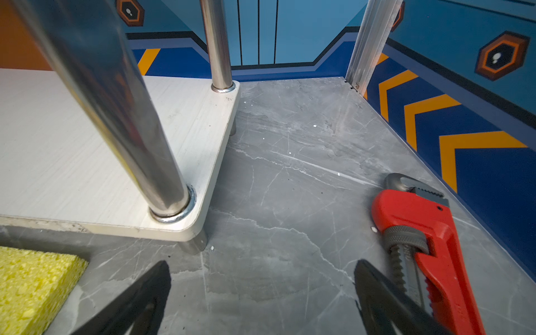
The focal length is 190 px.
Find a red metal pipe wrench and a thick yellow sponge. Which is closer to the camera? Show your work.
Red metal pipe wrench: pixel (412, 215), depth ≈ 17.6 cm
Thick yellow sponge: pixel (40, 277), depth ≈ 14.6 cm
Comparison: 14.6 < 17.6
Closer to the camera: thick yellow sponge
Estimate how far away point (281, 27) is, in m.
0.38
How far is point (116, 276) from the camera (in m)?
0.16
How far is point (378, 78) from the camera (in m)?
0.38
